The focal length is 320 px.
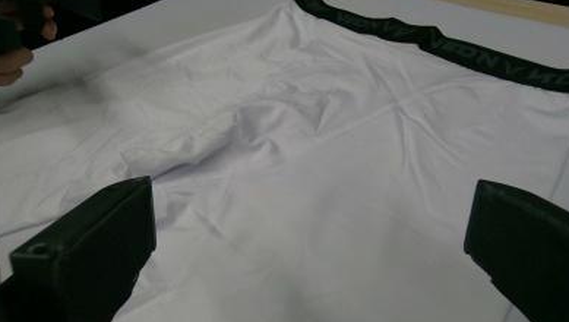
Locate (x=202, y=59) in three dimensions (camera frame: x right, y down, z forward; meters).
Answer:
(-0.094, -0.117, 0.364)

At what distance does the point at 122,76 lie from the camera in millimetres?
363

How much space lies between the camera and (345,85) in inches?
11.47

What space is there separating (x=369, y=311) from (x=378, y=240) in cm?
4.1

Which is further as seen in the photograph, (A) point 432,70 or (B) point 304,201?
(A) point 432,70

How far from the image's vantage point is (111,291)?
0.207 feet

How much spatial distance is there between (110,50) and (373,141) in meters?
0.373

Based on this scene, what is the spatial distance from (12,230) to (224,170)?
0.164 m

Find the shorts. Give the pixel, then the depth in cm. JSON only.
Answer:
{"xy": [334, 155], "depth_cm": 23.8}

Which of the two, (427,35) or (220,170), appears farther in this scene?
(427,35)

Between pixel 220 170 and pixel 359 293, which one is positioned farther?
pixel 220 170

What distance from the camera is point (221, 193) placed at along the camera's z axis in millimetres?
226

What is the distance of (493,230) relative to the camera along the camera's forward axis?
7.9 centimetres

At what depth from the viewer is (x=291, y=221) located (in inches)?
8.05

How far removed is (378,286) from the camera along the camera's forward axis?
171 millimetres

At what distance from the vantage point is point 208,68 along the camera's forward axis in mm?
350

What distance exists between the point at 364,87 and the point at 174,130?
175mm

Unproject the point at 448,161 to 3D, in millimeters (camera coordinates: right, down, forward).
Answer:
(113, 0, 220)
